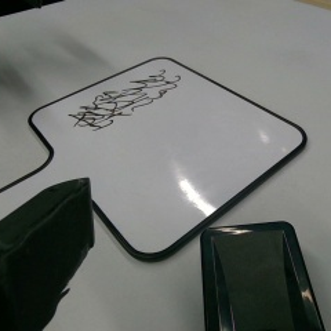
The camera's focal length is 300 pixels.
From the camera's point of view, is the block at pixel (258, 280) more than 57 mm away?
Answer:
Yes
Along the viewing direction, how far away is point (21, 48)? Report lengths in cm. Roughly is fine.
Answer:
42 cm
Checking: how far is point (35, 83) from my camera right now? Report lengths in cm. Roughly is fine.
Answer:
35 cm
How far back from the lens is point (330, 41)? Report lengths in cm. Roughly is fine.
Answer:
33 cm
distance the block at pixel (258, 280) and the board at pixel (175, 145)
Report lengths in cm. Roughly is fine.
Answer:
13 cm
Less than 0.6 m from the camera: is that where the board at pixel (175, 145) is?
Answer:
Yes
